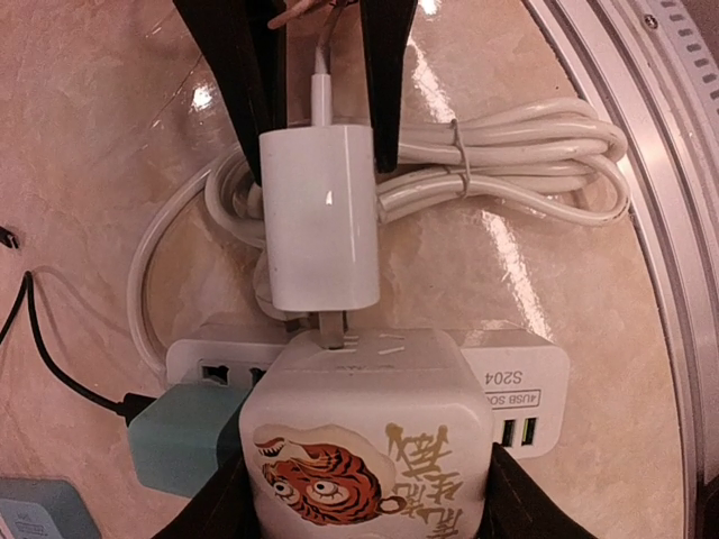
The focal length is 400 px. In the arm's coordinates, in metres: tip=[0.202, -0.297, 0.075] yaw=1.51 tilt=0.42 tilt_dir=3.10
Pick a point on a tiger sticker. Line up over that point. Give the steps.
Tiger sticker: pixel (330, 476)
Where the gripper would land: (365, 466)
Offset right in the picture: about -0.007 m
Offset up in the picture: about 0.007 m (as if seen from straight overhead; perspective puts the point's pixel below the landing spot)
Picture right, in the arm's axes = (cos(yaw), sin(yaw)) = (cos(1.51), sin(1.51)) = (0.061, 0.998)
Picture up, in the arm's axes = (-sin(yaw), cos(yaw)) = (-0.998, 0.061)
Move = offset right * picture right + offset up * picture up = -0.007 * (0.061, 0.998) + 0.007 * (-0.998, 0.061) = (-0.007, -0.007) m
Goal = tip + move = (0.202, -0.297) + (-0.007, -0.007) = (0.195, -0.304) m
Length of the move = sqrt((-0.007)^2 + (-0.007)^2) = 0.010 m
Already lined up (within 0.02 m)? 0.010 < 0.02, so yes
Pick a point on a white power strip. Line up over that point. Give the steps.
White power strip: pixel (520, 370)
Where the gripper would land: (365, 466)
Offset right in the picture: about 0.059 m
Offset up in the picture: about 0.010 m
Picture right, in the arm's axes = (cos(yaw), sin(yaw)) = (cos(1.51), sin(1.51)) = (0.061, 0.998)
Picture up, in the arm's axes = (-sin(yaw), cos(yaw)) = (-0.998, 0.061)
Move = offset right * picture right + offset up * picture up = 0.059 * (0.061, 0.998) + 0.010 * (-0.998, 0.061) = (-0.006, 0.059) m
Goal = tip + move = (0.202, -0.297) + (-0.006, 0.059) = (0.196, -0.238) m
Length of the move = sqrt((-0.006)^2 + 0.059^2) = 0.059 m
Already lined up (within 0.02 m)? 0.059 >= 0.02, so no
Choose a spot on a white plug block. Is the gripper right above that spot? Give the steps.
White plug block: pixel (318, 167)
Where the gripper would land: (365, 466)
Offset right in the picture: about -0.008 m
Offset up in the picture: about 0.073 m
Picture right, in the arm's axes = (cos(yaw), sin(yaw)) = (cos(1.51), sin(1.51)) = (0.061, 0.998)
Picture up, in the arm's axes = (-sin(yaw), cos(yaw)) = (-0.998, 0.061)
Move = offset right * picture right + offset up * picture up = -0.008 * (0.061, 0.998) + 0.073 * (-0.998, 0.061) = (-0.073, -0.004) m
Goal = tip + move = (0.202, -0.297) + (-0.073, -0.004) = (0.129, -0.301) m
Length of the move = sqrt((-0.073)^2 + (-0.004)^2) = 0.073 m
Lined up (within 0.02 m)? 0.073 >= 0.02, so no
